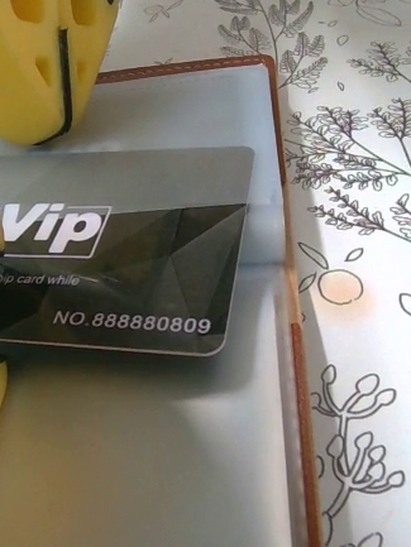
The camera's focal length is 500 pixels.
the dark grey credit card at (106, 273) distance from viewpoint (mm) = 89
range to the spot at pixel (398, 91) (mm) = 147
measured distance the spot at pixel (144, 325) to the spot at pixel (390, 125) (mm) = 94
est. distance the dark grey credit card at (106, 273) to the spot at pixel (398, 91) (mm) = 107
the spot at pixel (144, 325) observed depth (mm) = 81
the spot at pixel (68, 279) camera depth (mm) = 89
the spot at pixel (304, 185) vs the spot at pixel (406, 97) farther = spot at pixel (406, 97)
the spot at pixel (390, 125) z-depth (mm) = 136
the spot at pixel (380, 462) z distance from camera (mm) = 77
